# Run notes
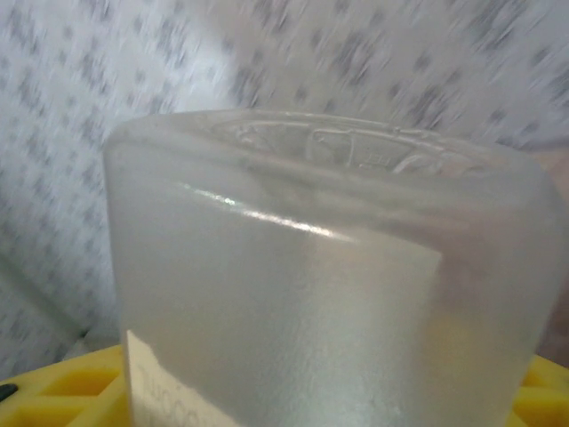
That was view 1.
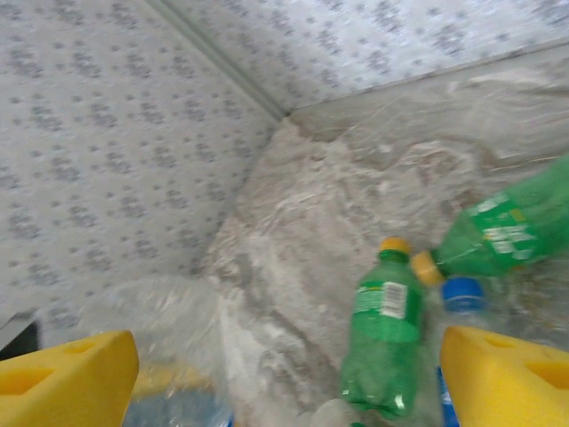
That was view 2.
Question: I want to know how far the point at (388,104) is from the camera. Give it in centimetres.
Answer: 52.8 cm

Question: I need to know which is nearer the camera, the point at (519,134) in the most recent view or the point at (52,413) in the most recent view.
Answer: the point at (52,413) in the most recent view

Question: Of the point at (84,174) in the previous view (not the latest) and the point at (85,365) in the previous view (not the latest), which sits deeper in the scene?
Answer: the point at (84,174) in the previous view (not the latest)

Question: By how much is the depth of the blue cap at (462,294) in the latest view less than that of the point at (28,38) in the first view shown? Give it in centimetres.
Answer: 12.4 cm

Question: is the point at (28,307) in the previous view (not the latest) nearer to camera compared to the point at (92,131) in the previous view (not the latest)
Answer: no

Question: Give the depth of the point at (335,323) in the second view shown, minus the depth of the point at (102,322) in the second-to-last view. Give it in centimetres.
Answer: -40.9 cm

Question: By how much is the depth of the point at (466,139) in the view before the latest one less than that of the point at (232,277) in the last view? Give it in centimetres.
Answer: 25.0 cm

